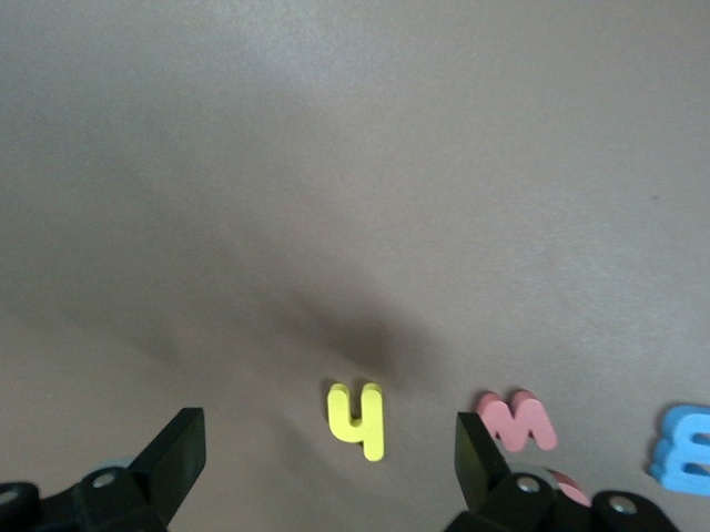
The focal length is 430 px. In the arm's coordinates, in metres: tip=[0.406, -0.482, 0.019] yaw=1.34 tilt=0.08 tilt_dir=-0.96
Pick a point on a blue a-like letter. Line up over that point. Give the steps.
Blue a-like letter: pixel (681, 454)
Where the gripper would land: (337, 408)
Offset right in the image ≈ 0.145 m
Offset up in the image ≈ -0.020 m
Image right, in the arm's axes = (cos(yaw), sin(yaw)) = (cos(1.34), sin(1.34)) = (0.229, 0.973)
Image up, in the arm's axes = (-sin(yaw), cos(yaw)) = (-0.973, 0.229)
Move = offset right · image right + offset up · image up = 0.145 · (0.229, 0.973) + (-0.020) · (-0.973, 0.229) = (0.053, 0.137) m
New position = tip + move = (0.406, -0.482) + (0.053, 0.137) = (0.459, -0.345) m
Length of the move = √(0.053² + 0.137²) = 0.147 m
Already lined up (within 0.02 m)? 0.147 ≥ 0.02, so no
